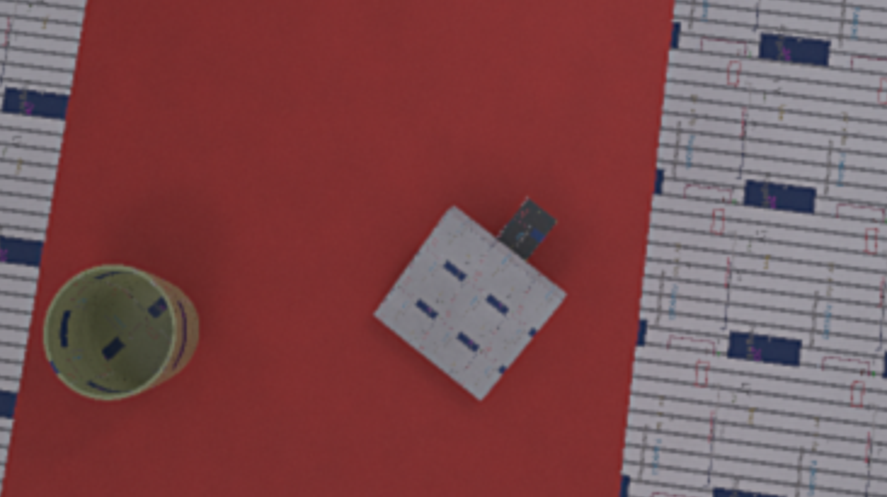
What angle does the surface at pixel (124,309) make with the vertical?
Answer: 89 degrees
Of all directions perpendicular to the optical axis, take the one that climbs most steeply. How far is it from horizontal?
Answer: 5 degrees
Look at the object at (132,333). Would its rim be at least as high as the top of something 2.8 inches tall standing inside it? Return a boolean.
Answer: True
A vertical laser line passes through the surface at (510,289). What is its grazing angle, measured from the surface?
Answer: 63 degrees
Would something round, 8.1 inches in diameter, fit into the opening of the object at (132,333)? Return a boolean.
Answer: False
